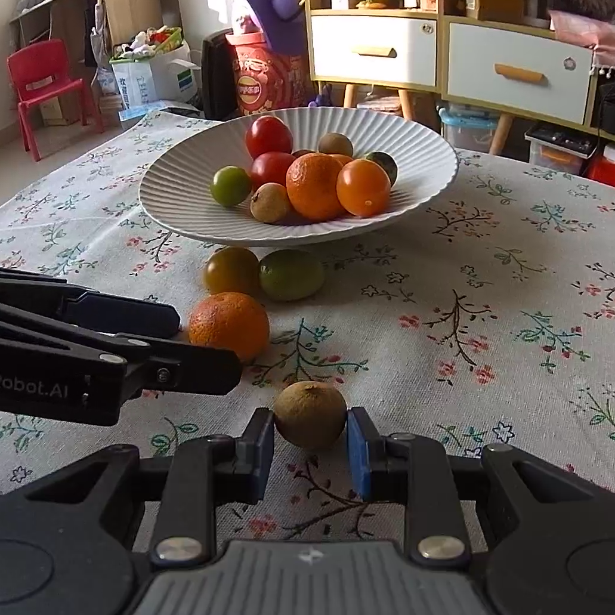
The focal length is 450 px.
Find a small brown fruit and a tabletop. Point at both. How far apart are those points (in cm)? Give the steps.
Small brown fruit: pixel (311, 415), depth ≈ 14.1 cm
Tabletop: pixel (581, 281), depth ≈ 22.6 cm
Difference across the image ≈ 16.8 cm
Depth difference = 22.6 − 14.1 = 8.5 cm
Distance = √(difference across the image² + depth difference²) = √(16.8² + 8.5²) = 18.8 cm
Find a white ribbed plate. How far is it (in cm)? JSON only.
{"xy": [182, 197], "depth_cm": 28.0}
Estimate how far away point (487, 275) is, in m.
0.238
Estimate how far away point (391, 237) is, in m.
0.272
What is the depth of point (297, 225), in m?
0.268
